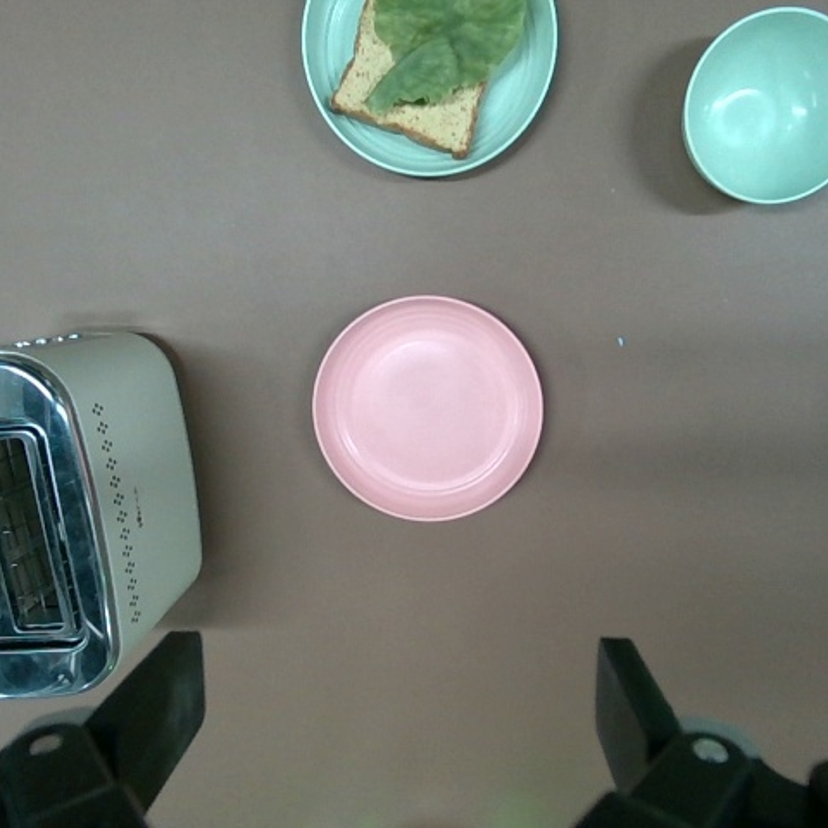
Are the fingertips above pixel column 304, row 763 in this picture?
yes

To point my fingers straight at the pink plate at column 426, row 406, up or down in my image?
up

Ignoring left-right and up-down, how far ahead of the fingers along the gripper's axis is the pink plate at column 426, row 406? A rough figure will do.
17 in

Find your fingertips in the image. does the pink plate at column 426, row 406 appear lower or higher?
higher

